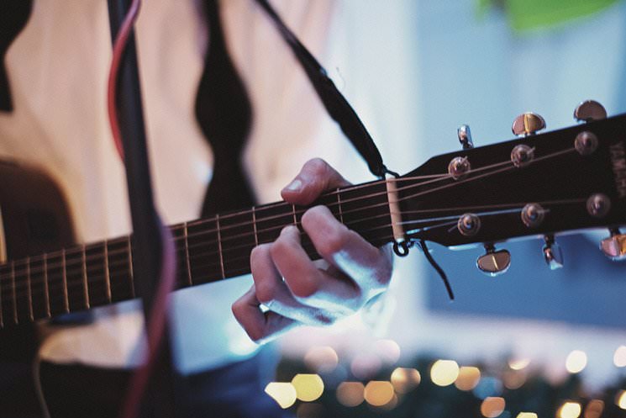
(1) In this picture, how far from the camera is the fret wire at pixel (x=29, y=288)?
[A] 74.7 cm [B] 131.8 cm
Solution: A
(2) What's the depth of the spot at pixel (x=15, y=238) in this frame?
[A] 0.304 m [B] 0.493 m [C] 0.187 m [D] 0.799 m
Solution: D
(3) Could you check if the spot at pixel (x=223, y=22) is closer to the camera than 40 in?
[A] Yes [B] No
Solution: A
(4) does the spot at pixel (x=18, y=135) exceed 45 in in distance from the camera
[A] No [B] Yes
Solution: A
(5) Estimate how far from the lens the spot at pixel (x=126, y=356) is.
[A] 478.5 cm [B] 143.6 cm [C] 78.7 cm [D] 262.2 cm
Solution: C
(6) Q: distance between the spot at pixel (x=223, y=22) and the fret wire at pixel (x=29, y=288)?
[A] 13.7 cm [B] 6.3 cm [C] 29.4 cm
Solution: C
